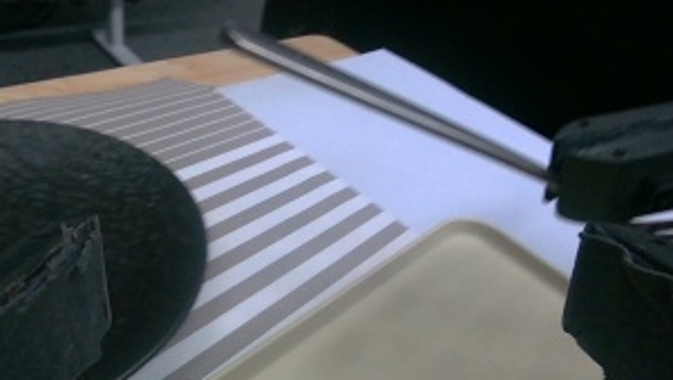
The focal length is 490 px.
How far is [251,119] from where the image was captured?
16.19 inches

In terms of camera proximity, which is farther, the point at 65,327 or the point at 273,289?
the point at 273,289

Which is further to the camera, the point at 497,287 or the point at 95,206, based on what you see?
the point at 497,287

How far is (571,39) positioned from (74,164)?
87.6cm

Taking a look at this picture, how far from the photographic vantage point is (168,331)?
20.5 centimetres

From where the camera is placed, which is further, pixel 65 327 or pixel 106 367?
pixel 106 367

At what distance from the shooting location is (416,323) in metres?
0.280

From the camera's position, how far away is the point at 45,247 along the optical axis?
0.072 m

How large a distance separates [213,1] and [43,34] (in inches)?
33.99

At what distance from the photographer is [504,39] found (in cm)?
100.4

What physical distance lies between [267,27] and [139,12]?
31.47 inches

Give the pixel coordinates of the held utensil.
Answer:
(376,97)

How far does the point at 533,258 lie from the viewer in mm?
342

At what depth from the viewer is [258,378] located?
22.1cm

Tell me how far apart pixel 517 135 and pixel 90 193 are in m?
0.419

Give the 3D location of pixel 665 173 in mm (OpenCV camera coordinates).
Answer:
(86, -4, 136)

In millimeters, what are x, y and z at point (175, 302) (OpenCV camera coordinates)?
(-77, 54, 221)

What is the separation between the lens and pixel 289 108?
1.451 feet
